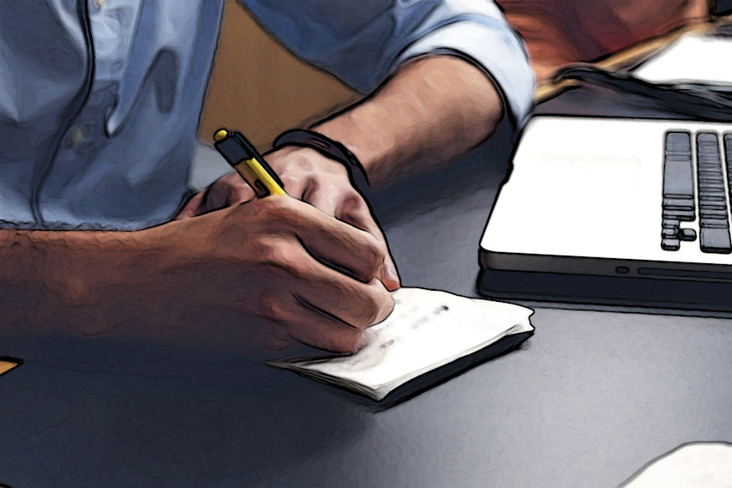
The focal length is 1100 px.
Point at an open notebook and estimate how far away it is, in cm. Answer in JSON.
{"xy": [422, 342], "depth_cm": 59.9}
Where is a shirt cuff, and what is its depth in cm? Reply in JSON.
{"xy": [487, 57], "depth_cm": 93.0}
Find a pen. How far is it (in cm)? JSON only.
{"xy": [248, 163], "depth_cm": 60.2}
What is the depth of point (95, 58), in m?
0.792
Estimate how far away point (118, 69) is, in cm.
81.9
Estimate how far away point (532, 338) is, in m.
0.618
